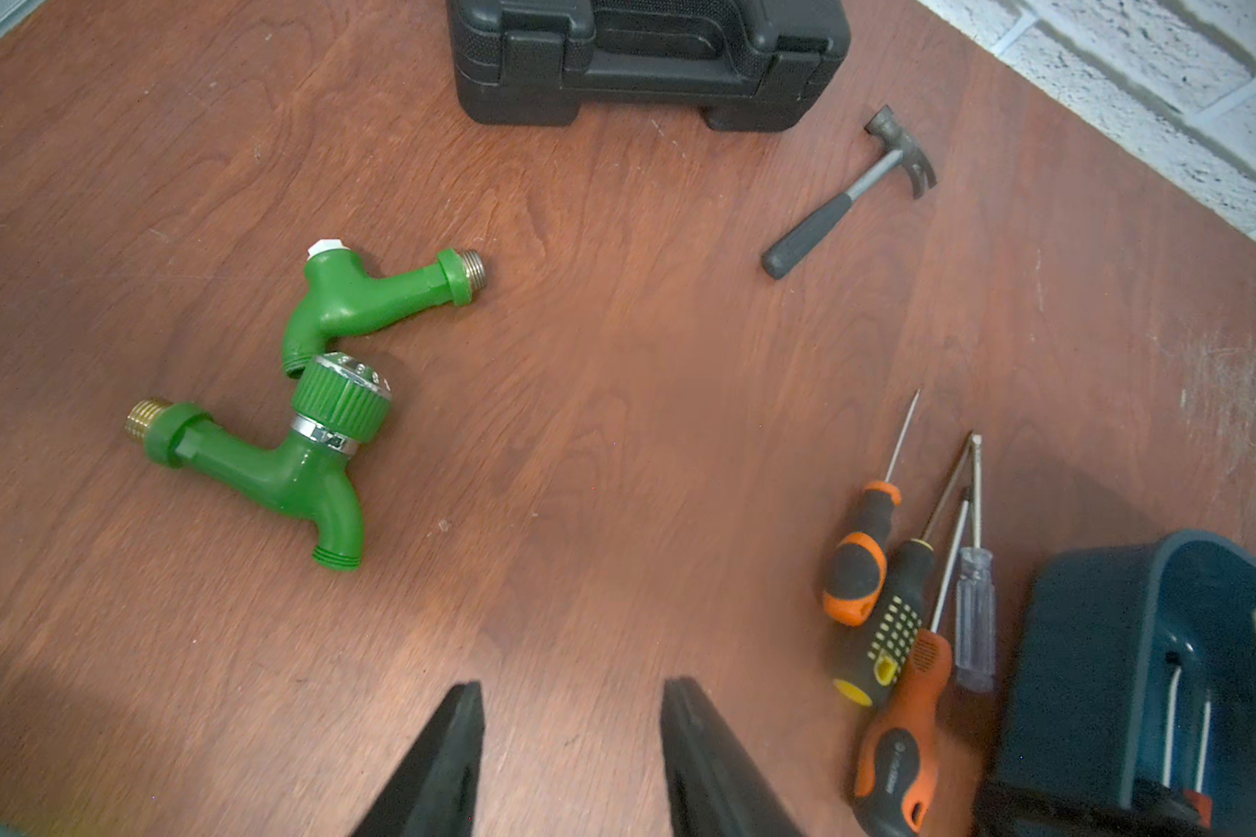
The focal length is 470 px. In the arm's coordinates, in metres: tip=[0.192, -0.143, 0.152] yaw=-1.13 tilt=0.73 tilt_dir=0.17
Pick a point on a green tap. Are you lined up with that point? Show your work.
Green tap: pixel (350, 303)
Going straight down, the gripper lands at: (510, 598)
Gap right in the image: about -0.084 m
Gap up in the image: about 0.132 m
Image right, in the arm's axes = (cos(yaw), sin(yaw)) = (cos(-1.13), sin(-1.13)) = (0.427, -0.904)
Image up, in the arm's axes = (-sin(yaw), cos(yaw)) = (0.904, 0.427)
Move = gap right * image right + gap up * image up = -0.084 * (0.427, -0.904) + 0.132 * (0.904, 0.427) = (0.083, 0.132) m
Target = tip + move = (0.192, -0.143) + (0.083, 0.132) = (0.275, -0.011) m
Length of the move = sqrt(0.083^2 + 0.132^2) = 0.156 m
Lined up (within 0.02 m)? 0.156 >= 0.02, so no
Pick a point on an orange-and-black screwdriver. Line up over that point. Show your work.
Orange-and-black screwdriver: pixel (855, 575)
Going straight down, the gripper lands at: (510, 598)
Gap right in the image: about 0.182 m
Gap up in the image: about 0.008 m
Image right, in the arm's axes = (cos(yaw), sin(yaw)) = (cos(-1.13), sin(-1.13)) = (0.427, -0.904)
Image up, in the arm's axes = (-sin(yaw), cos(yaw)) = (0.904, 0.427)
Move = gap right * image right + gap up * image up = 0.182 * (0.427, -0.904) + 0.008 * (0.904, 0.427) = (0.085, -0.161) m
Target = tip + move = (0.192, -0.143) + (0.085, -0.161) = (0.277, -0.304) m
Length of the move = sqrt(0.085^2 + (-0.161)^2) = 0.182 m
Already lined up (within 0.02 m)? 0.182 >= 0.02, so no
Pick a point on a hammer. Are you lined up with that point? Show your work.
Hammer: pixel (799, 242)
Going straight down, the gripper lands at: (510, 598)
Gap right in the image: about 0.181 m
Gap up in the image: about 0.203 m
Image right, in the arm's axes = (cos(yaw), sin(yaw)) = (cos(-1.13), sin(-1.13)) = (0.427, -0.904)
Image up, in the arm's axes = (-sin(yaw), cos(yaw)) = (0.904, 0.427)
Move = gap right * image right + gap up * image up = 0.181 * (0.427, -0.904) + 0.203 * (0.904, 0.427) = (0.261, -0.077) m
Target = tip + move = (0.192, -0.143) + (0.261, -0.077) = (0.453, -0.220) m
Length of the move = sqrt(0.261^2 + (-0.077)^2) = 0.272 m
Lined up (within 0.02 m)? 0.272 >= 0.02, so no
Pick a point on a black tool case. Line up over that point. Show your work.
Black tool case: pixel (743, 57)
Going straight down, the gripper lands at: (510, 598)
Gap right in the image: about 0.122 m
Gap up in the image: about 0.285 m
Image right, in the arm's axes = (cos(yaw), sin(yaw)) = (cos(-1.13), sin(-1.13)) = (0.427, -0.904)
Image up, in the arm's axes = (-sin(yaw), cos(yaw)) = (0.904, 0.427)
Move = gap right * image right + gap up * image up = 0.122 * (0.427, -0.904) + 0.285 * (0.904, 0.427) = (0.310, 0.011) m
Target = tip + move = (0.192, -0.143) + (0.310, 0.011) = (0.502, -0.132) m
Length of the move = sqrt(0.310^2 + 0.011^2) = 0.310 m
Already lined up (within 0.02 m)? 0.310 >= 0.02, so no
